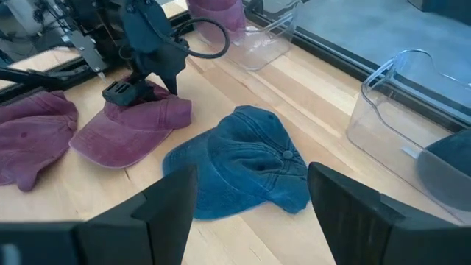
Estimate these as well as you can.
blue cap in view = yep
